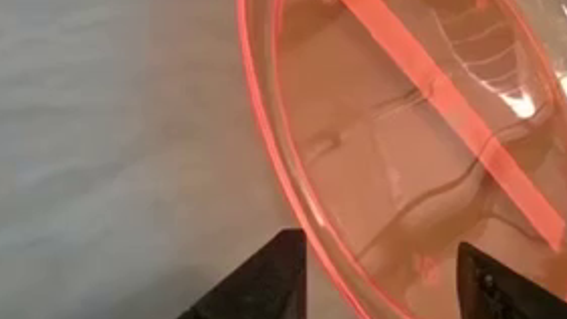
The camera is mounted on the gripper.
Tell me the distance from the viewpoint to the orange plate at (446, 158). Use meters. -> ~0.169 metres
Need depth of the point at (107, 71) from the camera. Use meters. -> ~0.119 metres
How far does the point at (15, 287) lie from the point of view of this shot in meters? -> ~0.099 metres
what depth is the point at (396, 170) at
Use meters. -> ~0.158 metres
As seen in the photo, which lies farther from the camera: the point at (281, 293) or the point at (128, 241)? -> the point at (128, 241)
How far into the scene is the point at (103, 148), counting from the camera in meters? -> ~0.114 metres
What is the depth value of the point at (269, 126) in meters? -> ~0.137 metres
